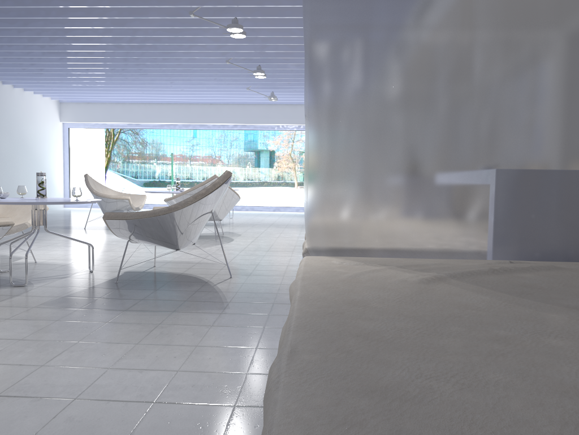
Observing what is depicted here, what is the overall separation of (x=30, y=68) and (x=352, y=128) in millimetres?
8168

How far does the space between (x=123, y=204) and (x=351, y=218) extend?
511cm

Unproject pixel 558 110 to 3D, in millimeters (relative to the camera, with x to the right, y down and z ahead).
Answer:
(1073, -427, 1997)

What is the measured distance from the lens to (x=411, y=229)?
2.08 meters

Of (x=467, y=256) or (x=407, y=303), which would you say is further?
(x=467, y=256)

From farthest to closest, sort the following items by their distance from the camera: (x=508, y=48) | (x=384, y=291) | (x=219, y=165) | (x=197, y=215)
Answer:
(x=219, y=165), (x=197, y=215), (x=508, y=48), (x=384, y=291)

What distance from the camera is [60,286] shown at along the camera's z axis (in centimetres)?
316

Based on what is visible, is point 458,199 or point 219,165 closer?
point 458,199

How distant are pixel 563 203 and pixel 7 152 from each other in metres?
10.2

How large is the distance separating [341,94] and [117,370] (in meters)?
1.35

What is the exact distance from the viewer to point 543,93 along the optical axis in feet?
6.48

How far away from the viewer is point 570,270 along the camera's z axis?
1.64m

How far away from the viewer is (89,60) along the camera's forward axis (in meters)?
7.67

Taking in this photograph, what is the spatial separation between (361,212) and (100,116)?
10921 mm

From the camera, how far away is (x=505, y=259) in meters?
2.00

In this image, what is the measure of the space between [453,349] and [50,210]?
11.2 meters

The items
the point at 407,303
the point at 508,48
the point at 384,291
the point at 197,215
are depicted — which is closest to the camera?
the point at 407,303

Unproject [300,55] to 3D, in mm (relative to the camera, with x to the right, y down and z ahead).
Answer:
(157, -2305, 7135)

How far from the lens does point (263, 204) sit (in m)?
13.4

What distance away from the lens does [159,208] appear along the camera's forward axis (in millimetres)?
4003

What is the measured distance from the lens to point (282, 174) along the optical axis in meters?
13.3

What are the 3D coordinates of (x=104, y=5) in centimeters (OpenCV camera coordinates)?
(-190, -218, 516)
